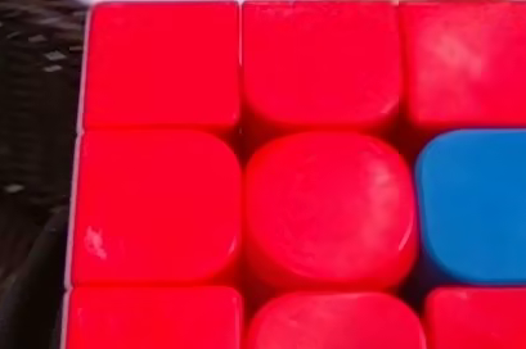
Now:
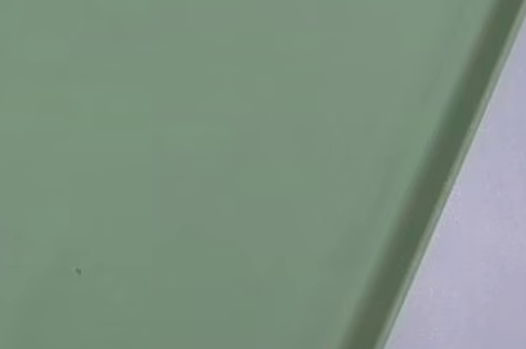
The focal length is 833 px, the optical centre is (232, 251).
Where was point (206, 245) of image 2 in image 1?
out of view
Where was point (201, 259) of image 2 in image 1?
out of view
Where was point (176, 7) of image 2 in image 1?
out of view
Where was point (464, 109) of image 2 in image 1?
out of view
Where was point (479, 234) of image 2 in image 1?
out of view
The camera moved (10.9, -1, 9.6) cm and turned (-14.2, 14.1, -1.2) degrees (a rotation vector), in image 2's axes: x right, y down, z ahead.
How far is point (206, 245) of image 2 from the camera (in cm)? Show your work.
Same point in image 1: out of view, so can't triangulate
Depth by eye ~ 24.6 cm
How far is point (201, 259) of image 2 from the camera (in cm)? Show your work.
Same point in image 1: out of view, so can't triangulate
Depth by eye ~ 24.5 cm
